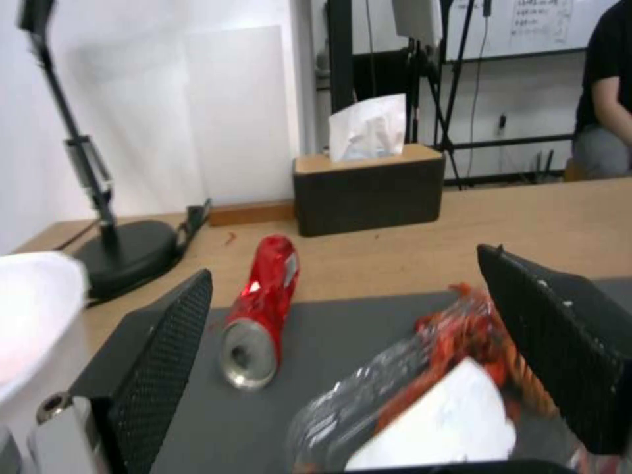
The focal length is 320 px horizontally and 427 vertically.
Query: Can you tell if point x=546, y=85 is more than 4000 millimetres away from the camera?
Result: no
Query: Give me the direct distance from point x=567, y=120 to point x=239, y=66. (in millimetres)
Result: about 3006 millimetres
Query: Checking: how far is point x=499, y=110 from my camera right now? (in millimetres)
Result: about 2516 millimetres
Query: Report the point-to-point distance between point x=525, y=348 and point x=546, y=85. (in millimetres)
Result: about 3056 millimetres
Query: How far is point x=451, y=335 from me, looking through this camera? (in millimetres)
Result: about 257 millimetres
